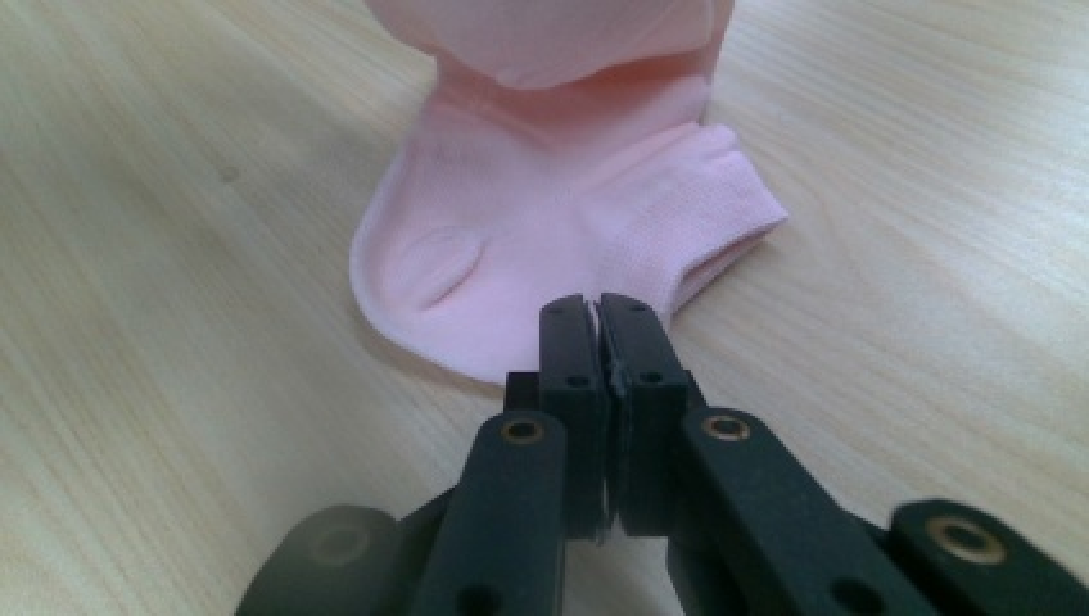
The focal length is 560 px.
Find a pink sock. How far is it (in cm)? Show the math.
Pixel: (561, 191)
Edges: (378, 191), (766, 191)
Apparent size = 766 − 378 = 388 px
Real size ≈ 9.3 cm
Distance = focal length × real size ÷ apparent size = 560 × 9.3 ÷ 388 = 13.4 cm
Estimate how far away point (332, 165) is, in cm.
15.9
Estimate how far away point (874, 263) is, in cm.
13.5
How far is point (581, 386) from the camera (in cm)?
7.1
